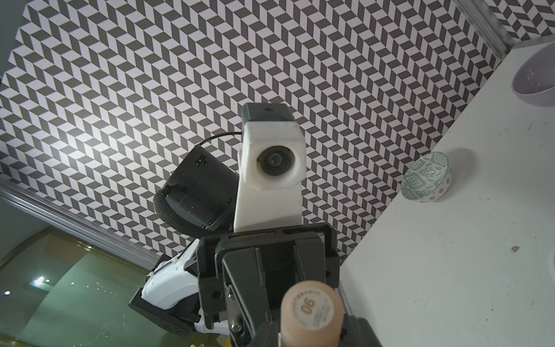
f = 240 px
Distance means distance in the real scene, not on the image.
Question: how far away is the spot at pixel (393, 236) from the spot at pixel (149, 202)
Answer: approx. 60.7 centimeters

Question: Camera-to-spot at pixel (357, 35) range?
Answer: approx. 56.7 centimeters

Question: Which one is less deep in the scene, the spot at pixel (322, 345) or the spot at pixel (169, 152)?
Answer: the spot at pixel (322, 345)

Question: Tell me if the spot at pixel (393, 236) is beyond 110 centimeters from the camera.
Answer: no

